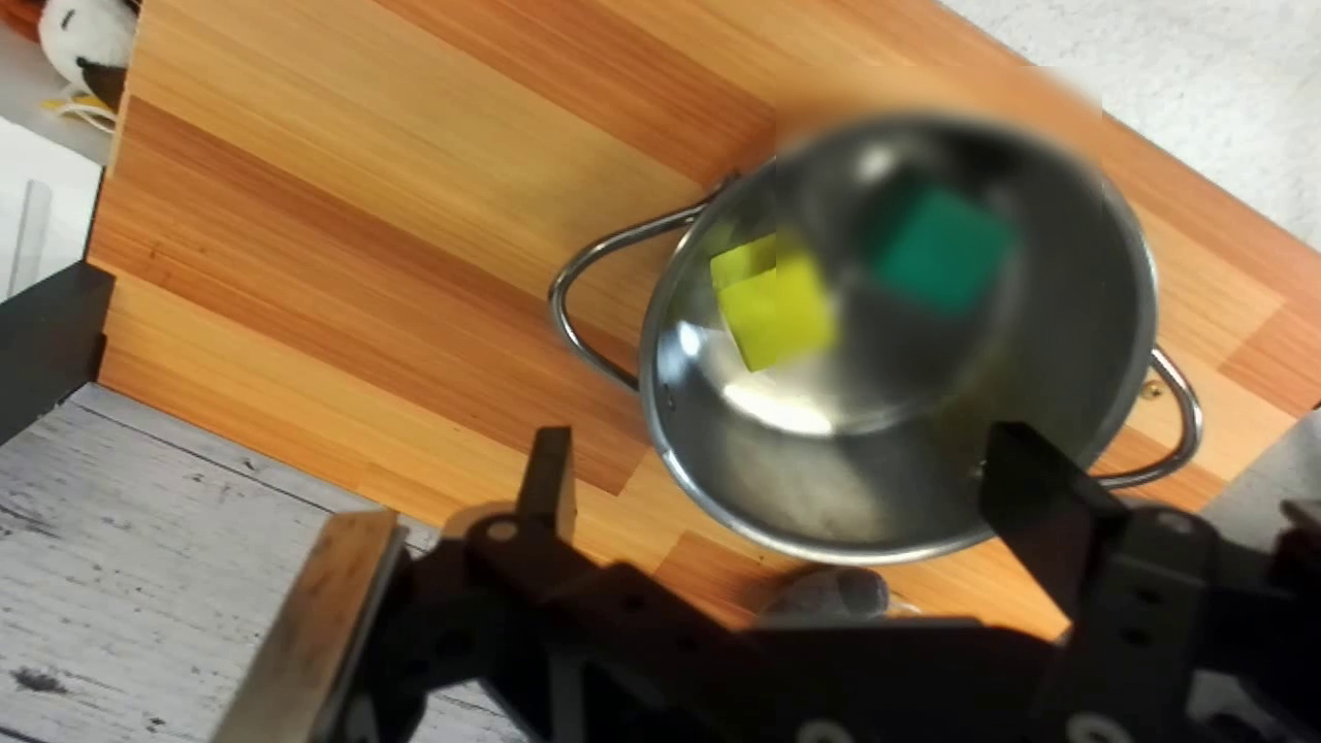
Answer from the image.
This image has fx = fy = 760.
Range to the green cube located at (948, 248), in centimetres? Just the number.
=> 22.6
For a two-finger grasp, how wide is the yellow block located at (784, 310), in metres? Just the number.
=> 0.031
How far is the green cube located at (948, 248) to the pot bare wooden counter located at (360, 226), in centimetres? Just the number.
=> 18.7
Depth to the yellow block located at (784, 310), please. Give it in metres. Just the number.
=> 0.223
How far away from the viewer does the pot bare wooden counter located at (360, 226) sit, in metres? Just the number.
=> 0.251
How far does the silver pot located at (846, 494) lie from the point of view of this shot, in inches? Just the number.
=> 9.0
